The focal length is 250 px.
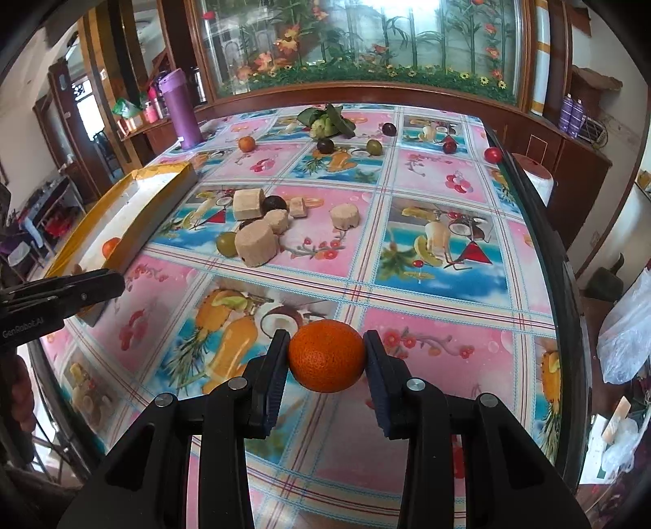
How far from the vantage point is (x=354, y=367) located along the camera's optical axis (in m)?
0.101

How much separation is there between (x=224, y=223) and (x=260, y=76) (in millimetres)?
1334

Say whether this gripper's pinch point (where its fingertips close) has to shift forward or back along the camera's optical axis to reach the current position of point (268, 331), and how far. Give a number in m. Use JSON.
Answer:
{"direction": "forward", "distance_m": 0.050}

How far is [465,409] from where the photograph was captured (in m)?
0.065

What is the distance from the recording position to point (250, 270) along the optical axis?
0.724 feet

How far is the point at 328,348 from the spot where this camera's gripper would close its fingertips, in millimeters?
29

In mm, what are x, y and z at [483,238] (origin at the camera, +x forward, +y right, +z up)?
(215, 163, 34)

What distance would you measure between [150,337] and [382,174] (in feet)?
1.059

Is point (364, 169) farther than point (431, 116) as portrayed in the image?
No

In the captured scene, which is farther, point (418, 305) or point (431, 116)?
point (431, 116)

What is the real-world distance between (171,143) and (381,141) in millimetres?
1619

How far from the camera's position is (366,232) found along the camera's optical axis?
235 millimetres

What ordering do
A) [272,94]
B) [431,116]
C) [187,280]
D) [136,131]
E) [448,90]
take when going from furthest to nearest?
[136,131]
[272,94]
[448,90]
[431,116]
[187,280]

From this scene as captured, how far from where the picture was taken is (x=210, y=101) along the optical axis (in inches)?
47.16

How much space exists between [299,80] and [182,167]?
1.107m

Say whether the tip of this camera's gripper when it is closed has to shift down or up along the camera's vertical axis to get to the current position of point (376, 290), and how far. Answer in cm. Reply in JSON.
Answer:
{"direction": "up", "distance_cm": 2.2}

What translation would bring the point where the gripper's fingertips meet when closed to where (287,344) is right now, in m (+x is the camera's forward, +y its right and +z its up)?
(-0.018, -0.018, 0.003)

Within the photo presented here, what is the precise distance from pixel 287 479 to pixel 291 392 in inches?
2.35

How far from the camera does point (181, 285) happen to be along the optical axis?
0.218 metres

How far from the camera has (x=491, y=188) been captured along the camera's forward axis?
272 mm

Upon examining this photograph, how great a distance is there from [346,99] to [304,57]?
36.0cm

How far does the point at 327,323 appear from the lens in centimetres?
11.1

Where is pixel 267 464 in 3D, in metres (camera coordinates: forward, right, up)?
(0.115, -0.034, -0.116)

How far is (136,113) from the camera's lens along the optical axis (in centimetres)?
125.6

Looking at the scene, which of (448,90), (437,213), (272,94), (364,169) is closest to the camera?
(437,213)

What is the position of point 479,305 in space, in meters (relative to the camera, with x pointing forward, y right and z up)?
(0.171, 0.124, -0.027)

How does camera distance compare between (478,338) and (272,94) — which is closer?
(478,338)
